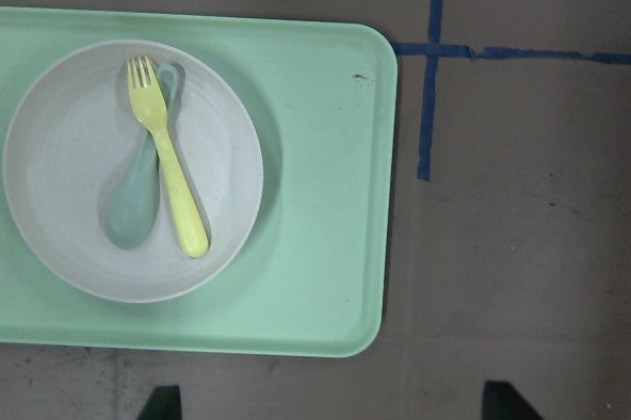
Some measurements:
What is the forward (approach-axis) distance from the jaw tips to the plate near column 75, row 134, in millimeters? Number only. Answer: 250
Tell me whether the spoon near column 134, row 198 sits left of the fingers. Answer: yep
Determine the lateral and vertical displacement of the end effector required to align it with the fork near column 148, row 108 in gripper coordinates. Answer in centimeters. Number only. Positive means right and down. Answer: (-12.2, -11.6)
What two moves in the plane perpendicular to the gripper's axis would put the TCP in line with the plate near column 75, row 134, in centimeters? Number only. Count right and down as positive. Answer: (-18.7, -9.7)
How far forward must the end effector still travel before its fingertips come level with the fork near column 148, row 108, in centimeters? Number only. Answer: 23.2
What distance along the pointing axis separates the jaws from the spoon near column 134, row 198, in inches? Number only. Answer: 9.8
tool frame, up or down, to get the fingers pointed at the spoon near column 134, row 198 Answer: up
